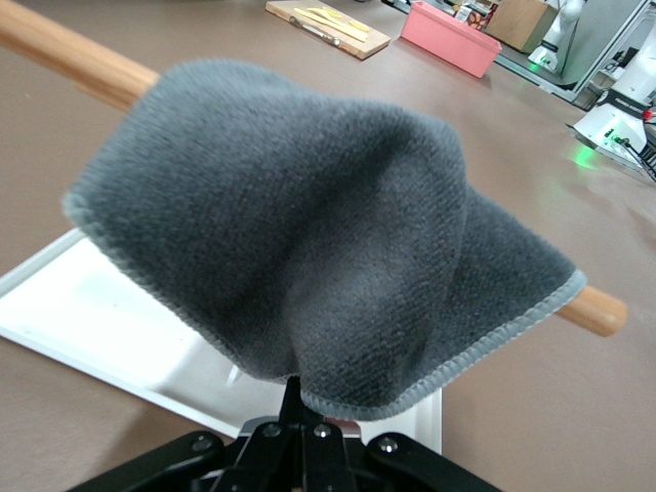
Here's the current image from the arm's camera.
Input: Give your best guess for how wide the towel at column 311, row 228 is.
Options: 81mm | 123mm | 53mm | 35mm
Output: 123mm
